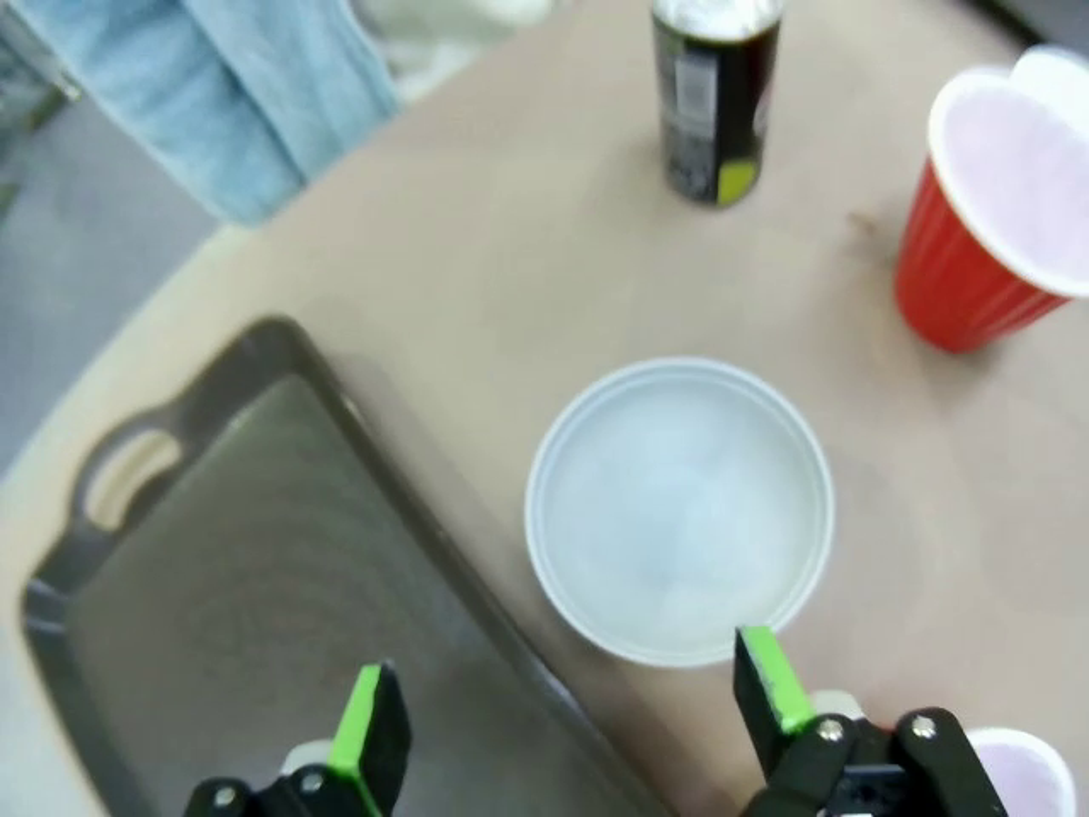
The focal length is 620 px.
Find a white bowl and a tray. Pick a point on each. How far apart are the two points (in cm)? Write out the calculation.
White bowl: pixel (683, 514), depth ≈ 25.9 cm
Tray: pixel (201, 634), depth ≈ 27.9 cm
Offset across the image ≈ 25.2 cm
Depth offset = 27.9 - 25.9 = 2.0 cm
Total distance = √(offset across the image² + depth offset²) = √(25.2² + 2.0²) = 25.3 cm
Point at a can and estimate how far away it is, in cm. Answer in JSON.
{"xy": [717, 46], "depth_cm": 18.7}
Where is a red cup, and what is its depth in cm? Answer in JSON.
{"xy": [996, 242], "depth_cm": 15.7}
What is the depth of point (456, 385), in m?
0.290
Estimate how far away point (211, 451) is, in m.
0.305
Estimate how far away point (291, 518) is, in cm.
28.6
